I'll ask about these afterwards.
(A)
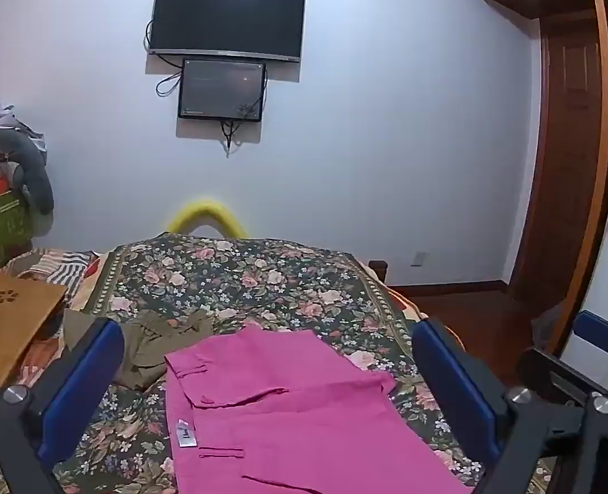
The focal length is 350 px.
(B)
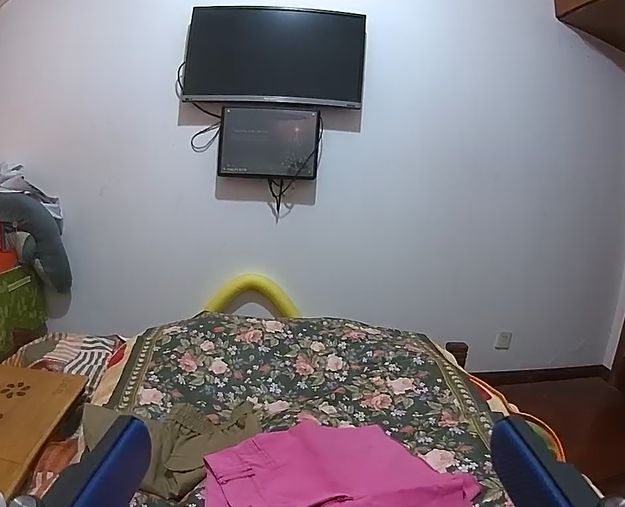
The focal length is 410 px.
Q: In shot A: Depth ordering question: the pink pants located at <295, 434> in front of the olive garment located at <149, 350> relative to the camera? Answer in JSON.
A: {"estimate": true}
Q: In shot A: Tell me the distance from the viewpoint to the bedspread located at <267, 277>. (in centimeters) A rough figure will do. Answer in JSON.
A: {"estimate_cm": 94}
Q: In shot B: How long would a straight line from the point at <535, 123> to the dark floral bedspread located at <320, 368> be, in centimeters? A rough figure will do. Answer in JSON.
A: {"estimate_cm": 166}
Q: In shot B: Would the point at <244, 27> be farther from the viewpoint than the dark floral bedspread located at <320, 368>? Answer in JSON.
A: {"estimate": true}
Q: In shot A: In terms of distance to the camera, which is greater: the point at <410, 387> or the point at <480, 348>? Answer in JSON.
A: {"estimate": "point at <480, 348>"}
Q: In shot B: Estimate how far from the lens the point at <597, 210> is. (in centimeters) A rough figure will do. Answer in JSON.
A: {"estimate_cm": 185}
